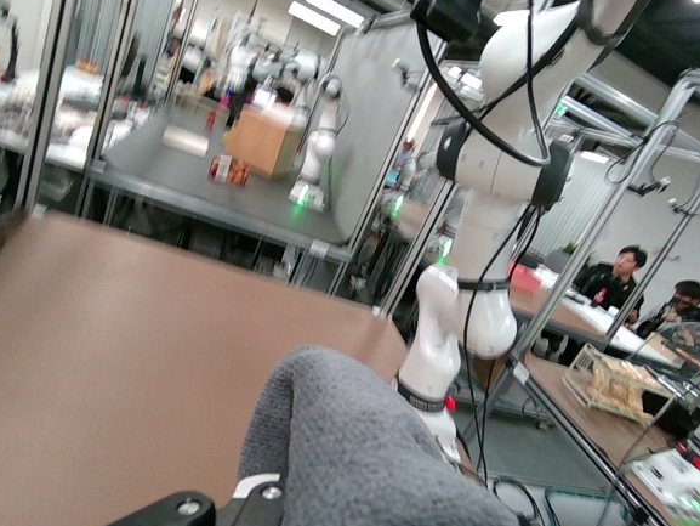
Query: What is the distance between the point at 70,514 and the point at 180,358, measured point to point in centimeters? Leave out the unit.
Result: 41.3
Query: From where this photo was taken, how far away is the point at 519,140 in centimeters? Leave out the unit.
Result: 70.4
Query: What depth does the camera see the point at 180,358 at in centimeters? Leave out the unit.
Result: 100.1
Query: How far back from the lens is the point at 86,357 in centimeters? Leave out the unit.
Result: 88.7
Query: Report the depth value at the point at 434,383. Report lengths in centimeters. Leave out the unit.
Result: 98.4
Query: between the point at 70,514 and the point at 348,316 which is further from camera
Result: point at 348,316
